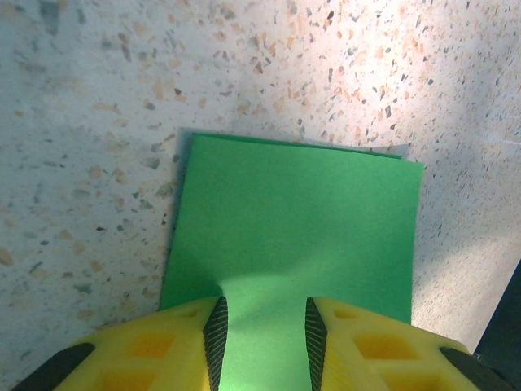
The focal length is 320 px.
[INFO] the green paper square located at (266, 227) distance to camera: 9.2 centimetres
